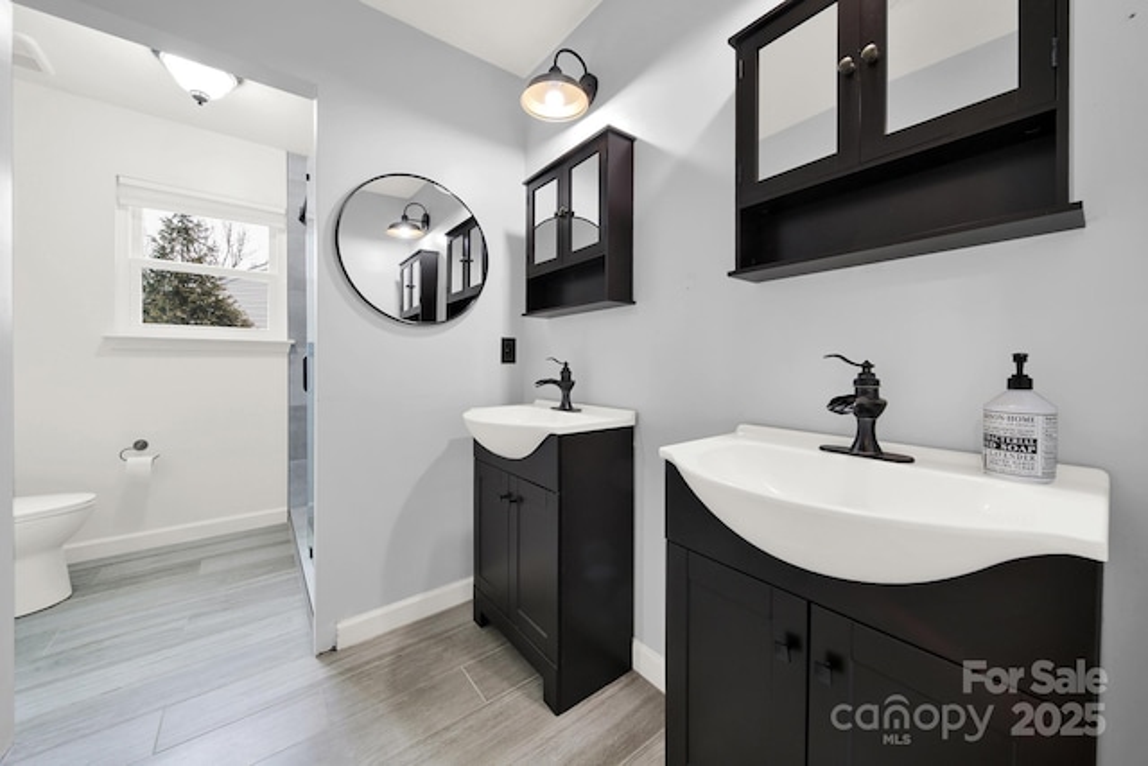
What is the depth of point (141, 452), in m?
2.455
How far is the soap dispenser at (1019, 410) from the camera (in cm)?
71.7
